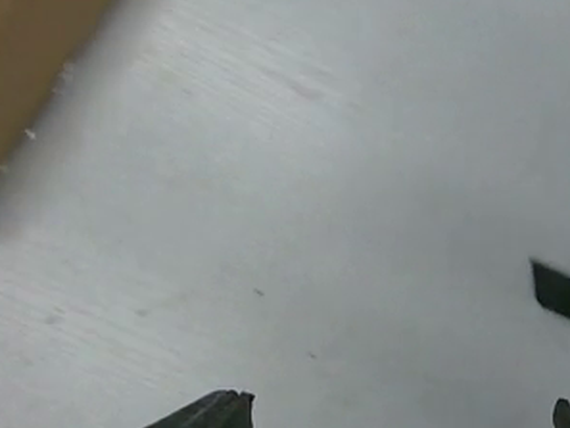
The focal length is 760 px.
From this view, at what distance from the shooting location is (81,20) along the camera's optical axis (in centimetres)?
29.8

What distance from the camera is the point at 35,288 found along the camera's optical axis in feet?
1.044

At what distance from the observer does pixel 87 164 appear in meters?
0.312

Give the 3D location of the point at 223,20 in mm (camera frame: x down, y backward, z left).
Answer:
(-78, -304, 24)

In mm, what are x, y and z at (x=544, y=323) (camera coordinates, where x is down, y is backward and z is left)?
(46, -305, -107)

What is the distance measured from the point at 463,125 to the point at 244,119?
8.8 centimetres

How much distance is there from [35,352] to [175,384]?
2.22 inches

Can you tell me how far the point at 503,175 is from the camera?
0.988 ft

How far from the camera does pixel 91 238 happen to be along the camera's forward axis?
0.315 m

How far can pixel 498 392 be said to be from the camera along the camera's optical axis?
0.309 m

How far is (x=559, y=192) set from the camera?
0.300 m

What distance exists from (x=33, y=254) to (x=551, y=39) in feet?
0.740

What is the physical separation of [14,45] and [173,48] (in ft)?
0.196

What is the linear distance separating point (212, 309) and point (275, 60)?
103 millimetres

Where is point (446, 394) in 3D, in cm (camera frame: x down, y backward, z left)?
(7.4, -31.0, -6.7)

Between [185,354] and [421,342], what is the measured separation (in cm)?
9.5

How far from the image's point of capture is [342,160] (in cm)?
30.5

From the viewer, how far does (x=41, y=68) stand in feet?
0.969
